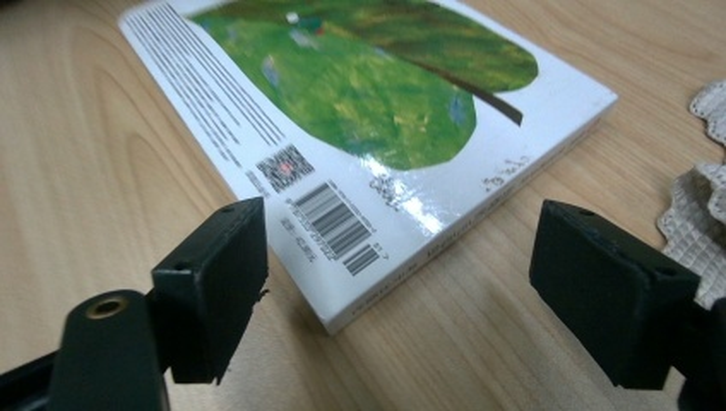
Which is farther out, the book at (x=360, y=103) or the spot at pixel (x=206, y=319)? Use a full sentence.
Comparing how far the book at (x=360, y=103) and the spot at pixel (x=206, y=319) are from the camera, the farther is the book at (x=360, y=103).

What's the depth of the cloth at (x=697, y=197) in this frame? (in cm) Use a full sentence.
From the lens, the cloth at (x=697, y=197) is about 12.1 cm away.

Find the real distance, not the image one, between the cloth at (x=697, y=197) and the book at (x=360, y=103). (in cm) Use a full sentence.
A string stretched from the cloth at (x=697, y=197) to the book at (x=360, y=103) would measure 11.6 cm.

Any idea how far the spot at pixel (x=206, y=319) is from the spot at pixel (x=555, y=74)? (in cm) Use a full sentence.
Taking depth into account, the spot at pixel (x=206, y=319) and the spot at pixel (x=555, y=74) are 14.2 cm apart.

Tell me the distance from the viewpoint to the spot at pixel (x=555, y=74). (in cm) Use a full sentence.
The distance between the camera and the spot at pixel (x=555, y=74) comes out to 13.8 cm.

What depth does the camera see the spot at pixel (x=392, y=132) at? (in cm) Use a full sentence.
Along the camera's viewing axis, the spot at pixel (x=392, y=132) is 12.7 cm out.

